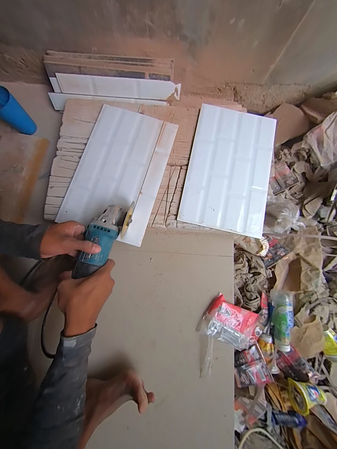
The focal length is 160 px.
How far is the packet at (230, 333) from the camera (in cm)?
48.1
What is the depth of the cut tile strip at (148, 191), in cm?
46.6
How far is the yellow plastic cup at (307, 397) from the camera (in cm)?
46.7
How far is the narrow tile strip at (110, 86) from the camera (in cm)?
51.0
